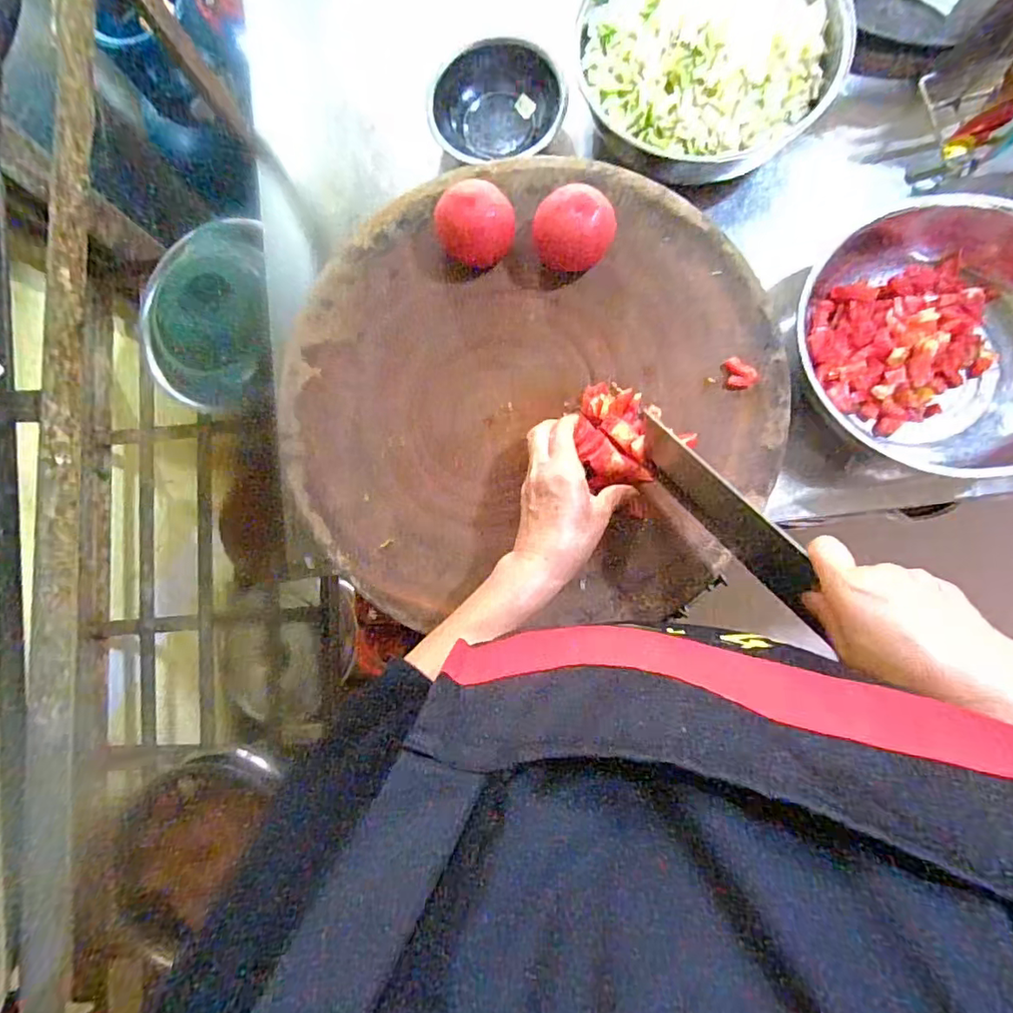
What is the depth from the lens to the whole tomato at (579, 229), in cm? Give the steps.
Edge pixels: (575, 183), (575, 275)
Real span across the view ~ 8.5 cm
Span in the image = 275 - 183 = 92 px
Focal length ~ 560 px
Distance = focal length * real span / span in the image = 560 * 8.5 / 92 = 51.7 cm
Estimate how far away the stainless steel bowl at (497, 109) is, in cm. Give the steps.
Edge pixels: (429, 101), (567, 101)
Real span across the view ~ 15.3 cm
Span in the image = 567 - 429 = 138 px
Distance = focal length * real span / span in the image = 560 * 15.3 / 138 = 62.1 cm
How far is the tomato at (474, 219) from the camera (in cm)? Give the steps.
Edge pixels: (474, 178), (474, 271)
Real span across the view ~ 8.7 cm
Span in the image = 271 - 178 = 93 px
Distance = focal length * real span / span in the image = 560 * 8.7 / 93 = 52.4 cm
